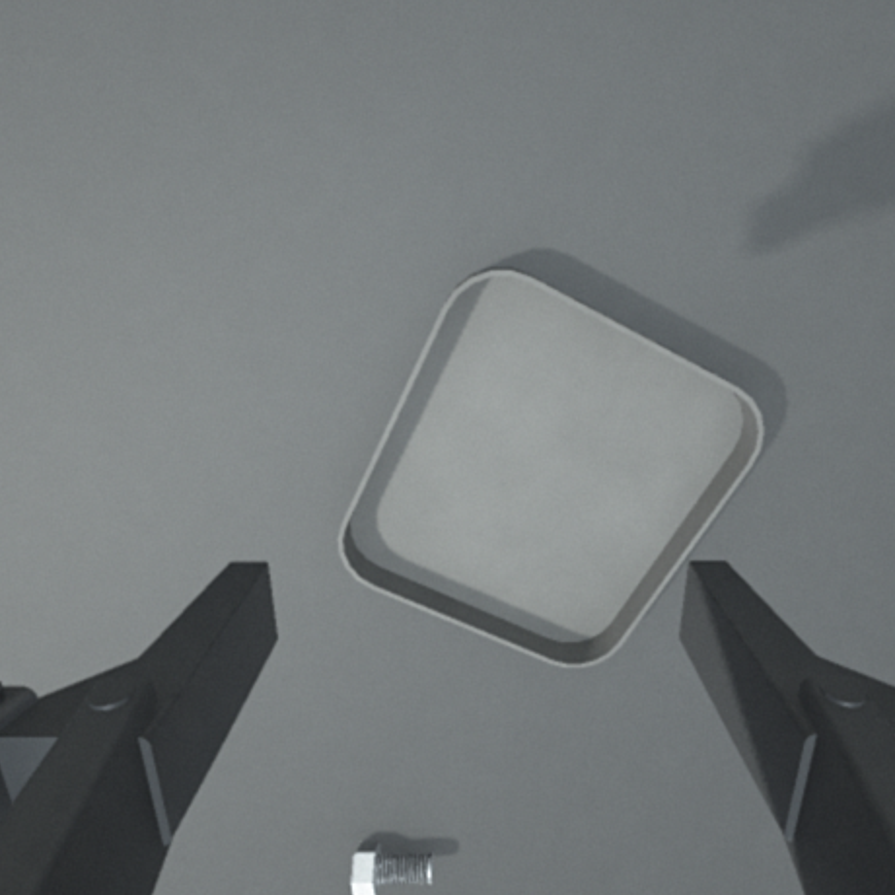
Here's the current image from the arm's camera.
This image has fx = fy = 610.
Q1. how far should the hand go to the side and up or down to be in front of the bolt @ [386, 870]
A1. 5.5 cm left and 28.0 cm down.

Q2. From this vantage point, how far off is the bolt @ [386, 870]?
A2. Roughly 35.2 cm from the viewpoint.

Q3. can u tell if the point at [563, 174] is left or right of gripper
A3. Right, as far as I can tell.

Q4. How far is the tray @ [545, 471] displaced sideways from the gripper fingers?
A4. I'd say 3.0 cm right.

